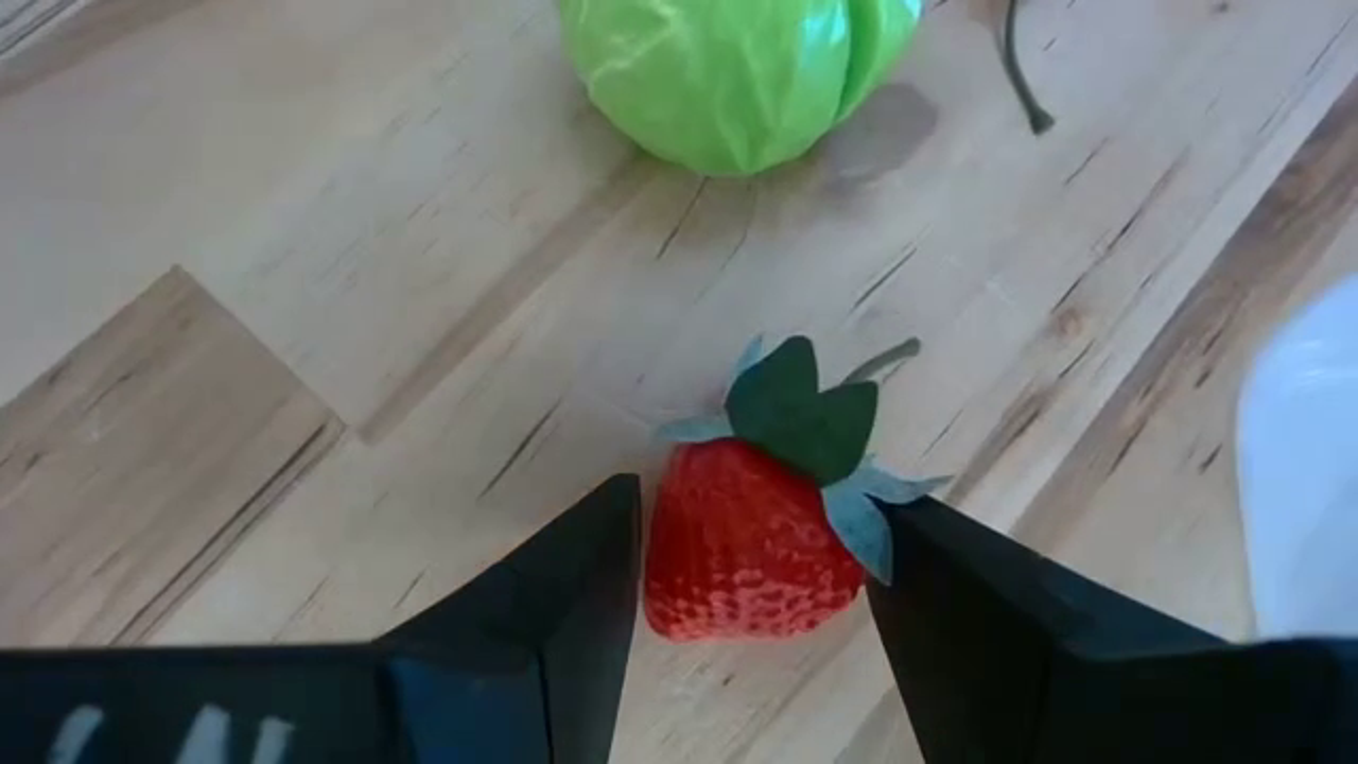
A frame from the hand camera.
Query: For this image, determine the depth of the red strawberry at (752, 569).
Result: 9.4 cm
Query: Grasp planning: width of the red strawberry at (752, 569)?
Result: 2.6 cm
